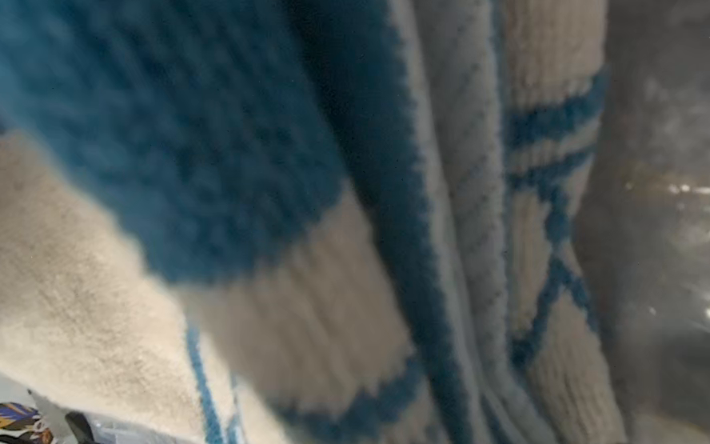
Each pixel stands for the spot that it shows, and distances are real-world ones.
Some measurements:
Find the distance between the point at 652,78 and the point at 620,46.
0.006 m
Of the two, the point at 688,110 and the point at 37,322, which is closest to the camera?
The point at 688,110
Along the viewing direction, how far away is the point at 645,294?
0.087 m
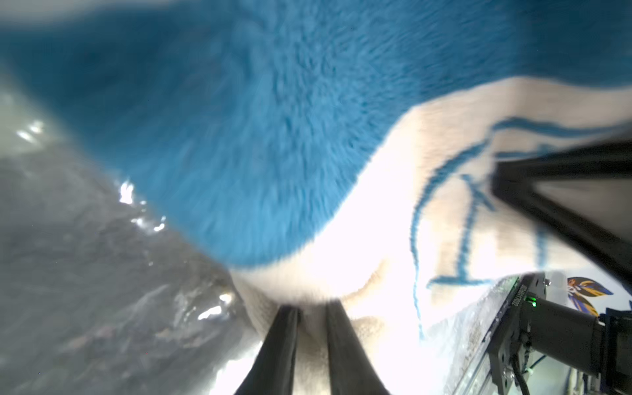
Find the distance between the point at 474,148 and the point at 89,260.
0.148 m
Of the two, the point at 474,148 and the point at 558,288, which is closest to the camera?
The point at 474,148
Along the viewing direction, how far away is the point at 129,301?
0.076 m
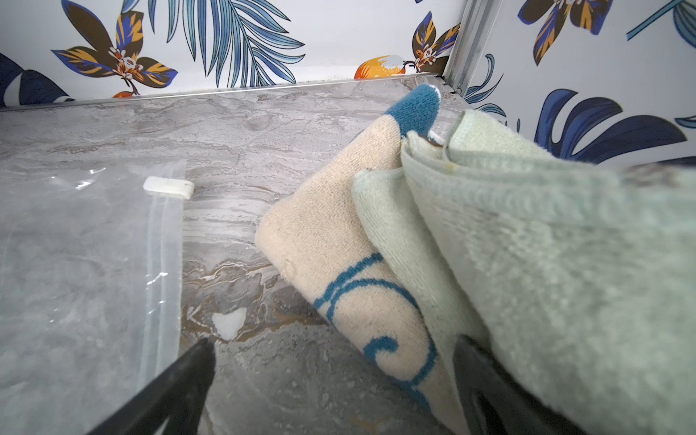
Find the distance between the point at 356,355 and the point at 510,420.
0.093 m
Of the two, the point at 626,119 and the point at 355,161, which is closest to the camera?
The point at 355,161
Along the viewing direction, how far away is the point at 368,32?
0.385 m
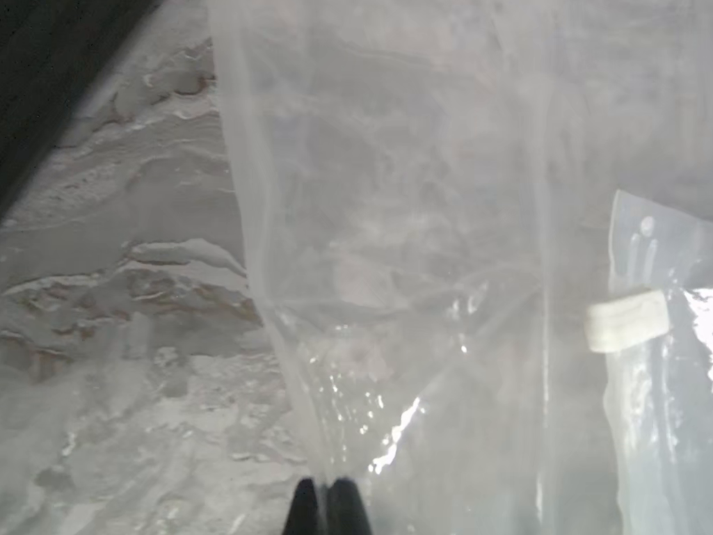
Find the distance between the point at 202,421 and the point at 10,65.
0.144 m
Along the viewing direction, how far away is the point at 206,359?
0.192 m
